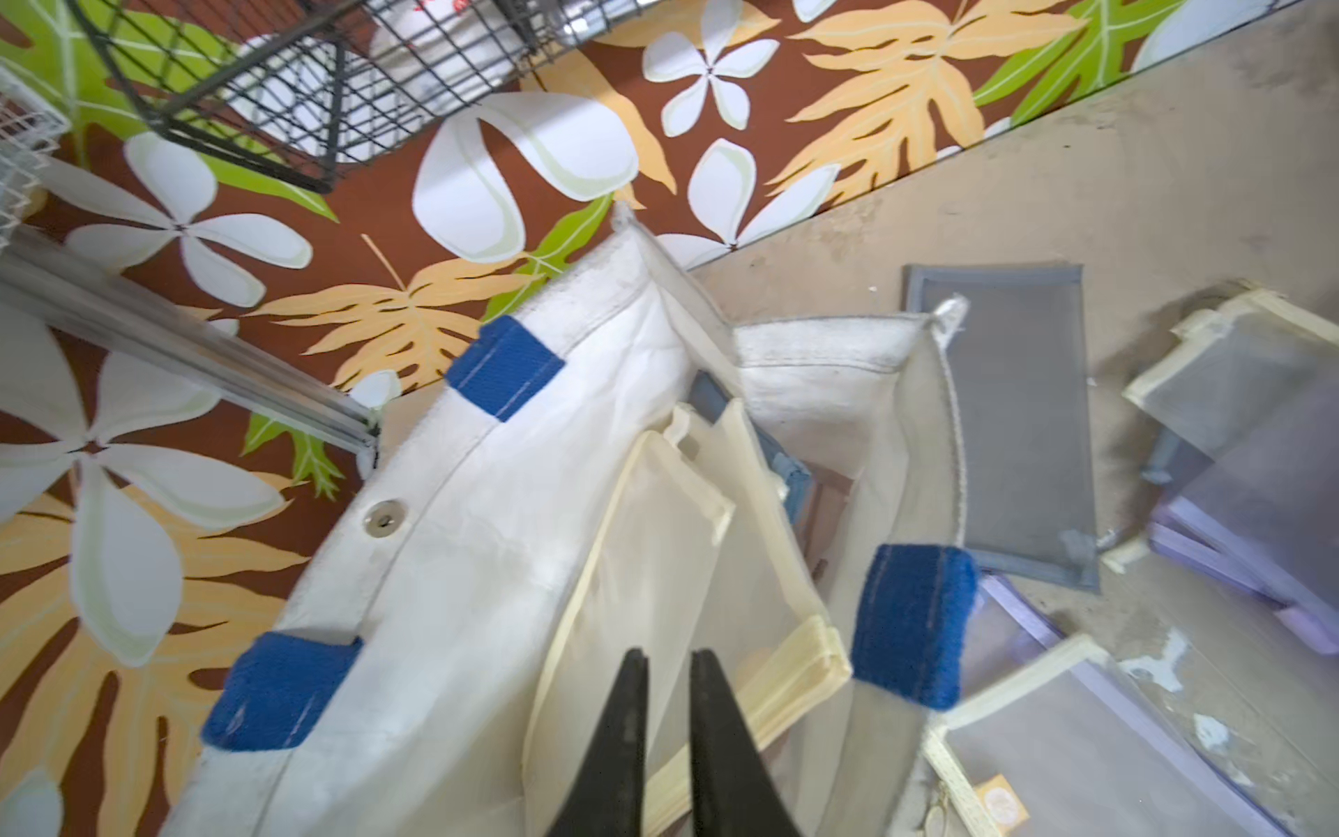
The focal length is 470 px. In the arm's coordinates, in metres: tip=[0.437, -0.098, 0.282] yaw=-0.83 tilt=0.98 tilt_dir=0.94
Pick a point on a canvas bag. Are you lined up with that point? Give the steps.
Canvas bag: pixel (453, 594)
Where the gripper would land if lowered vertically: (779, 677)
Error right in the image ≈ -0.140 m
Error up in the image ≈ 0.034 m
Image right, in the arm's axes = (cos(yaw), sin(yaw)) = (cos(-0.83), sin(-0.83)) = (0.675, -0.738)
Image up, in the arm's axes = (-sin(yaw), cos(yaw)) = (0.738, 0.675)
Move = error right * image right + error up * image up = -0.140 * (0.675, -0.738) + 0.034 * (0.738, 0.675) = (-0.069, 0.126) m
Target = tip + move = (0.437, -0.098) + (-0.069, 0.126) = (0.368, 0.028) m
Length of the move = sqrt((-0.069)^2 + 0.126^2) = 0.144 m
Lined up (within 0.02 m)? 0.144 >= 0.02, so no
